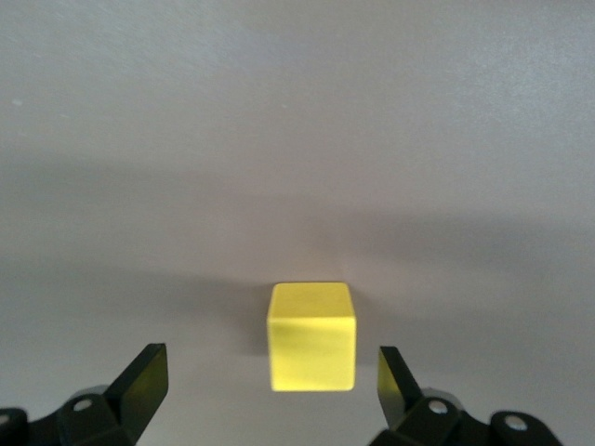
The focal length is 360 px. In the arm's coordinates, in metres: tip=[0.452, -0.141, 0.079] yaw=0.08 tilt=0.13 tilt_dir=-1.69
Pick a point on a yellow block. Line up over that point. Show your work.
Yellow block: pixel (310, 321)
Spot straight below the gripper: (286, 279)
Offset right in the image ≈ 0.016 m
Offset up in the image ≈ -0.008 m
Image right, in the arm's axes = (cos(yaw), sin(yaw)) = (cos(0.08), sin(0.08)) = (0.997, 0.080)
Image up, in the arm's axes = (-sin(yaw), cos(yaw)) = (-0.080, 0.997)
Move = offset right * image right + offset up * image up = 0.016 * (0.997, 0.080) + (-0.008) * (-0.080, 0.997) = (0.017, -0.007) m
New position = tip + move = (0.452, -0.141) + (0.017, -0.007) = (0.469, -0.148) m
Distance to move = sqrt(0.017^2 + (-0.007)^2) = 0.018 m
Lined up already (within 0.02 m)? 0.018 < 0.02, so yes
